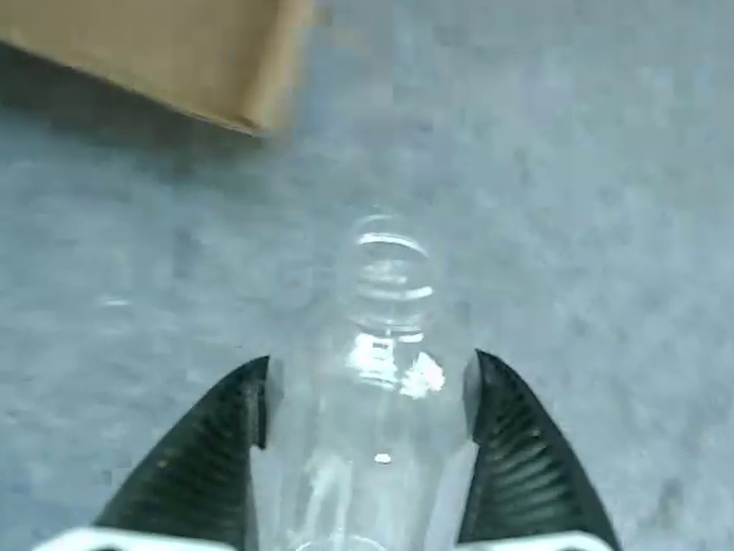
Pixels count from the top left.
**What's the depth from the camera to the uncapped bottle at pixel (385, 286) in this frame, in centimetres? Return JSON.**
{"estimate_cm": 20.9}

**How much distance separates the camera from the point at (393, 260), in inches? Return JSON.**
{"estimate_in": 8.4}

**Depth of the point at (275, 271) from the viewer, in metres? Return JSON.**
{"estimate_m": 0.217}

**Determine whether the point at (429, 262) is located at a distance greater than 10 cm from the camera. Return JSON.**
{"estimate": true}

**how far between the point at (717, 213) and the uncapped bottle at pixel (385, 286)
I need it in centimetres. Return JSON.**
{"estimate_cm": 13.9}

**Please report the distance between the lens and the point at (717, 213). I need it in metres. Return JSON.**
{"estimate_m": 0.225}

